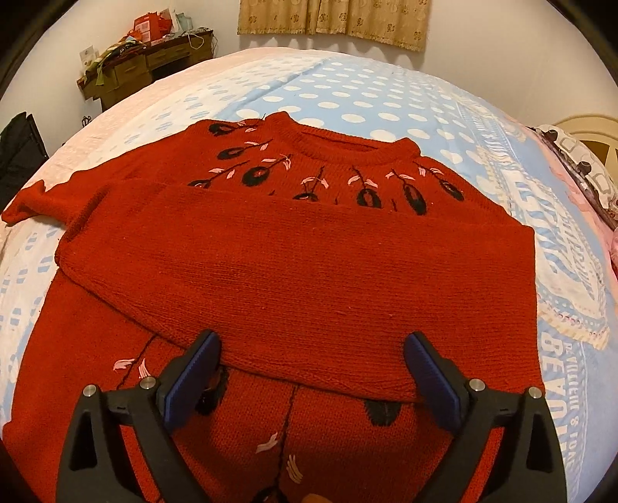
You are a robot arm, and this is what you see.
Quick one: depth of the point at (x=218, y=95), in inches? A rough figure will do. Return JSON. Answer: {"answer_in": 13}
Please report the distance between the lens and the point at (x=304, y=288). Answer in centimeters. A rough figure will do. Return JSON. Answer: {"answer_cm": 13}
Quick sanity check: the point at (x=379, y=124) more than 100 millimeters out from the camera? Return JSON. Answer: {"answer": true}
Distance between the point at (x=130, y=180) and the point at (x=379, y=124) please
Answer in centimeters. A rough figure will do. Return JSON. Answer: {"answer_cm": 30}
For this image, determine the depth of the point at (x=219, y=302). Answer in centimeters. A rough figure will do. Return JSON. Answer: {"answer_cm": 12}
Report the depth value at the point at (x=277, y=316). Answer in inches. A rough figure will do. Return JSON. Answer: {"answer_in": 5}
